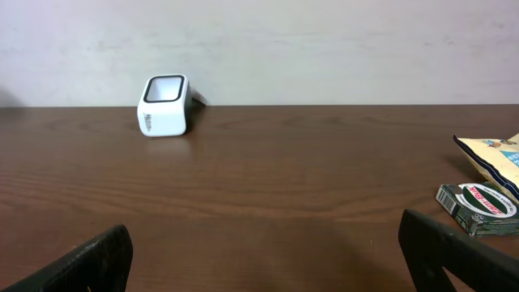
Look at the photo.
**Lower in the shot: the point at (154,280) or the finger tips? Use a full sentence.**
The point at (154,280) is lower in the shot.

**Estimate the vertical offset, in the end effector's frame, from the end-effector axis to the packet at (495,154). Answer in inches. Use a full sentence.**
The up/down offset of the packet at (495,154) from the tool axis, in the gripper frame, is 3.1 inches down.

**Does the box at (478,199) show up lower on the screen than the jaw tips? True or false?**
False.

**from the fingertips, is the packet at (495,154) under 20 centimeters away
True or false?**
false

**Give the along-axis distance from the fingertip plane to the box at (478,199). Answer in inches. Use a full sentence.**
Projected onto the approach axis, the distance from the fingertips to the box at (478,199) comes to 6.9 inches.

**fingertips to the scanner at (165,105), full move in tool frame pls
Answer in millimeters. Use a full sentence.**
In the end effector's own frame, reaching the scanner at (165,105) takes a move of 174 millimeters to the left, 66 millimeters down and 401 millimeters forward.

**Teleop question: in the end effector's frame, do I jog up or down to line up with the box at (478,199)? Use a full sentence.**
For pointing at the box at (478,199), the required vertical shift in the gripper's own frame is down.

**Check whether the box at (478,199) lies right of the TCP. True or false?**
true

